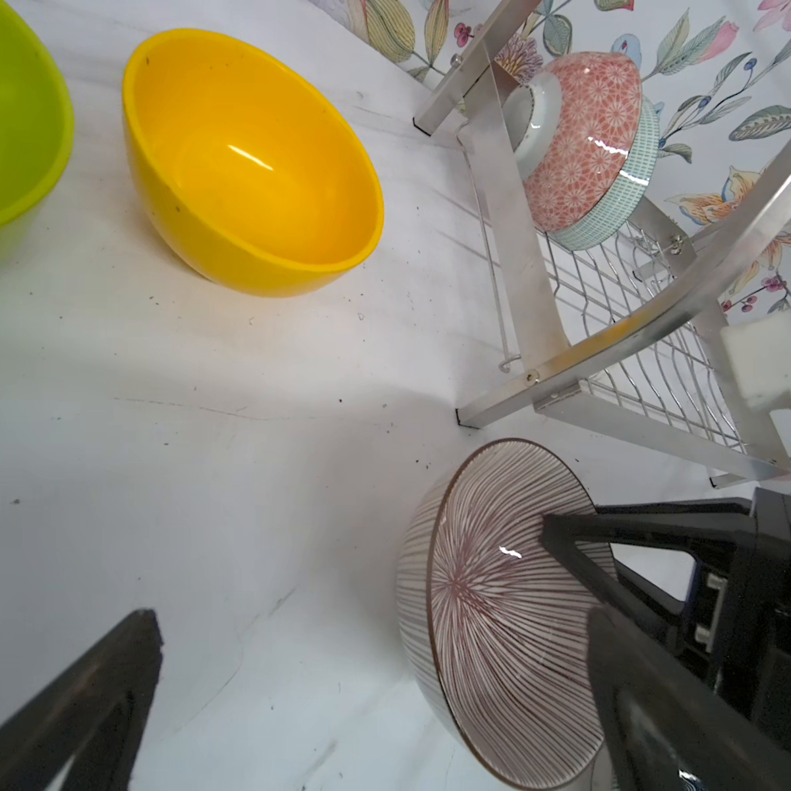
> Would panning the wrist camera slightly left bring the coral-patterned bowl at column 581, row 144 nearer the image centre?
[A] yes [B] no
B
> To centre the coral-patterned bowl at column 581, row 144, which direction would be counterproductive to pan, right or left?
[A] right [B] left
B
